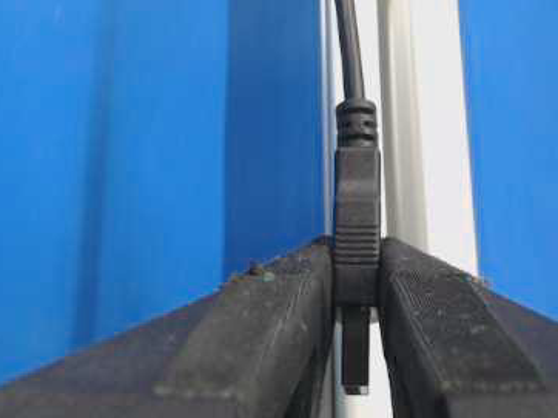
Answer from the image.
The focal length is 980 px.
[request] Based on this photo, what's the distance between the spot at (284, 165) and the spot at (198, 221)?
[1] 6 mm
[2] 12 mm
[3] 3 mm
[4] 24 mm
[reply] [4] 24 mm
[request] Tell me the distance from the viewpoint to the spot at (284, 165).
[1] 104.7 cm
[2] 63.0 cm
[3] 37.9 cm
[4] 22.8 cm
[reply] [4] 22.8 cm
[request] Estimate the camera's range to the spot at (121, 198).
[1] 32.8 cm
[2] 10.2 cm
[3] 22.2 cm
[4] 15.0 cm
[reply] [3] 22.2 cm
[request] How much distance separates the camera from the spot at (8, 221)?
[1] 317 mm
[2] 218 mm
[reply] [2] 218 mm
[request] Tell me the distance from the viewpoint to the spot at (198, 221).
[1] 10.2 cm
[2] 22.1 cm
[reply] [2] 22.1 cm
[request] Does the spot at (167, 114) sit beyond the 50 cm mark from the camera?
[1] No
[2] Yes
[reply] [1] No
